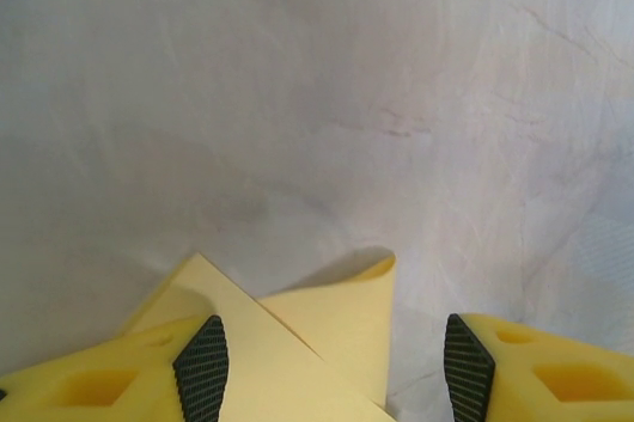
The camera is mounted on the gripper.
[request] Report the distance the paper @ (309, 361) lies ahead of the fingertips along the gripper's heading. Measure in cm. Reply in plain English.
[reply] The along-axis distance from the fingertips to the paper @ (309, 361) works out to 1.4 cm.
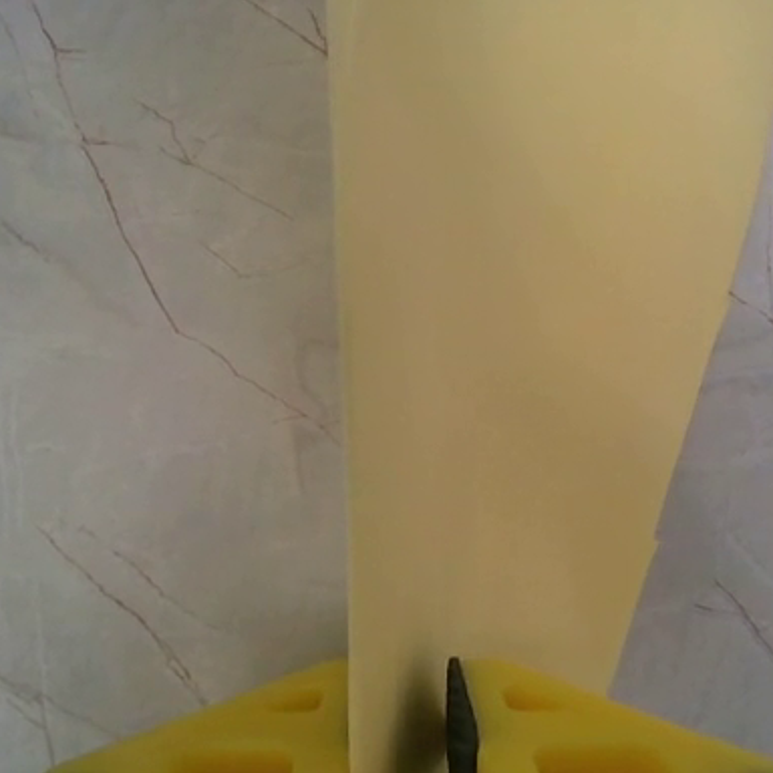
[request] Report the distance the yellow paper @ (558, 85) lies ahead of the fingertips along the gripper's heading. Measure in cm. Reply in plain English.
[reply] The along-axis distance from the fingertips to the yellow paper @ (558, 85) works out to 7.0 cm.
